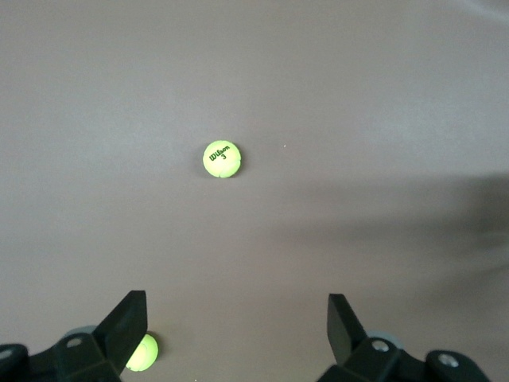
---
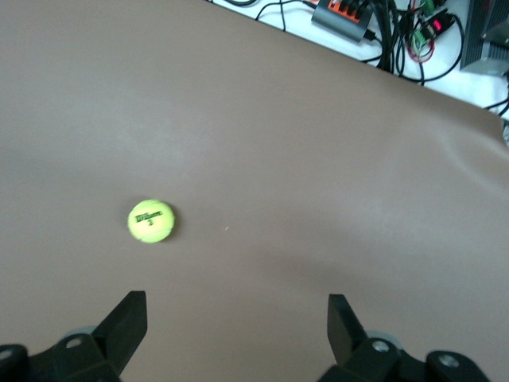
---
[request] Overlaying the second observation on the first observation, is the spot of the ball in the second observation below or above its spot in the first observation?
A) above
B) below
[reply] B
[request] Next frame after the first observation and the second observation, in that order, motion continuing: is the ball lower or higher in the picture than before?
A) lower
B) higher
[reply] A
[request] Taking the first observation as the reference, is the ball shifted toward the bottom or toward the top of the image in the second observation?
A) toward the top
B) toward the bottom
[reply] B
